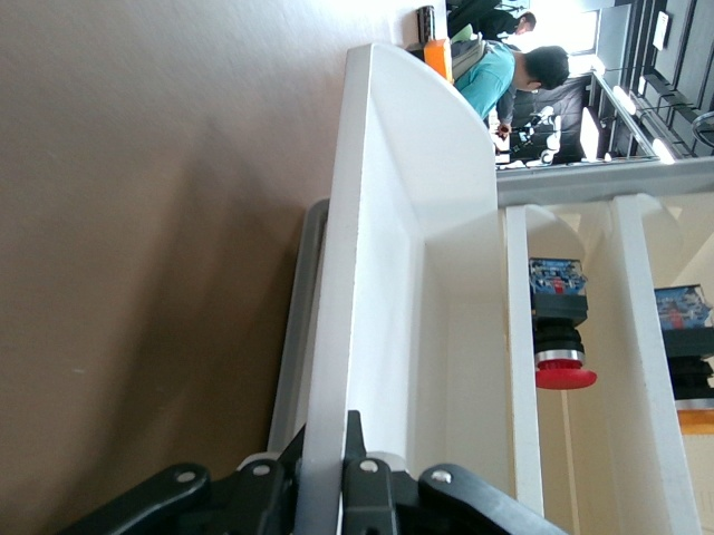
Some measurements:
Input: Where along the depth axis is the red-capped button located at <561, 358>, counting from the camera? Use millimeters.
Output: Its depth is about 249 millimeters.
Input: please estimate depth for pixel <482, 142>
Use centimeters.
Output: Looks like 24.5 centimeters.
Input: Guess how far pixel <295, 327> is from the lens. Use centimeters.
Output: Around 29.0 centimeters.
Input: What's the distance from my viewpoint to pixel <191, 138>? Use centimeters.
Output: 20.9 centimeters.
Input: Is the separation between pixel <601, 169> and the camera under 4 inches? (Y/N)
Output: N
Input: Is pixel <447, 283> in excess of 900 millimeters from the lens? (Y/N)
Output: N
